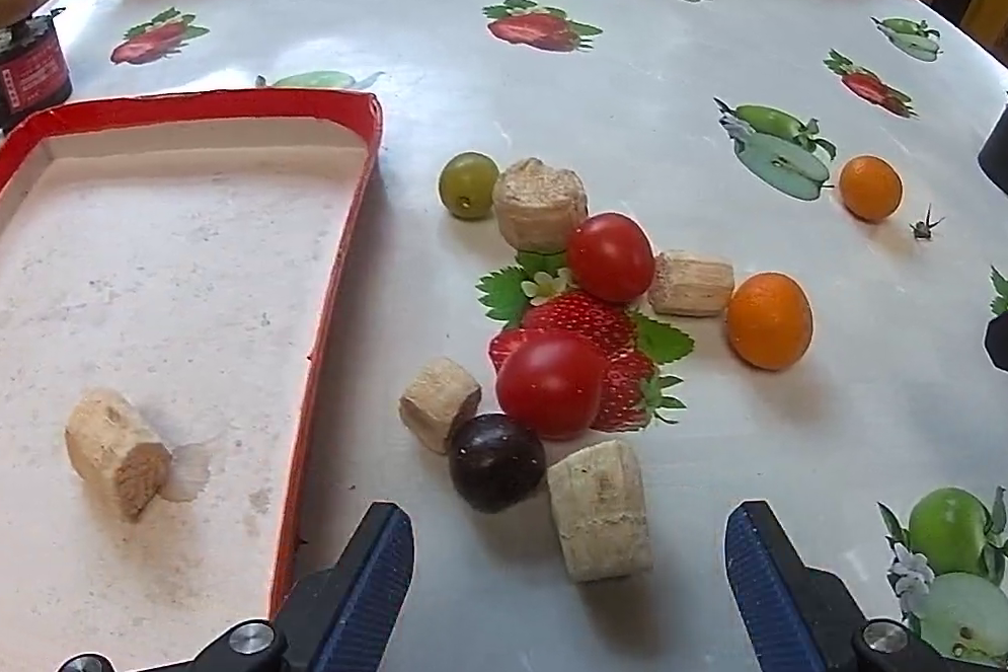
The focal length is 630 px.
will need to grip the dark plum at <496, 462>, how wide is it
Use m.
Around 0.027 m.
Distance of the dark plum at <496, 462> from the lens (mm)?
Around 169 mm.
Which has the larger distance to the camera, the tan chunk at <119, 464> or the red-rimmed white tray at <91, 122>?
The red-rimmed white tray.
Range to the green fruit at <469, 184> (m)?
Around 0.238 m.
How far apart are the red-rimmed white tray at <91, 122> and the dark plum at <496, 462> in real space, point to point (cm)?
Around 26.8 cm.
